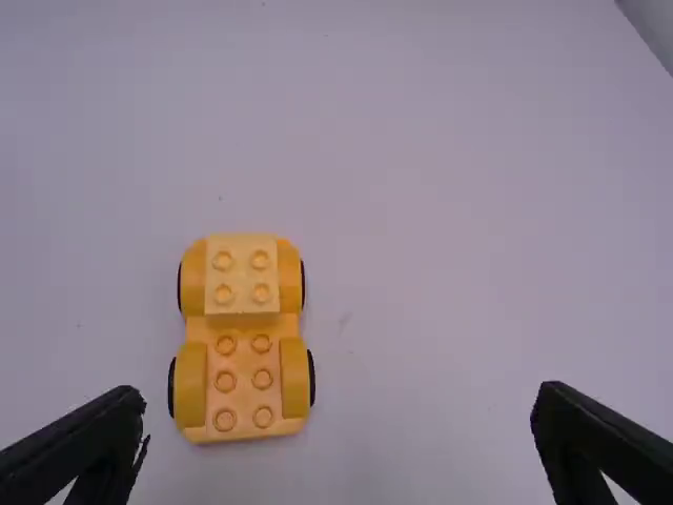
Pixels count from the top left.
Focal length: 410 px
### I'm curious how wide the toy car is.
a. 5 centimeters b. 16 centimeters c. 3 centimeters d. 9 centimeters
a

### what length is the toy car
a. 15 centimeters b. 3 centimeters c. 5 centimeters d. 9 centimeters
d

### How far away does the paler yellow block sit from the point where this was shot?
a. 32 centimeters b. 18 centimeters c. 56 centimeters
b

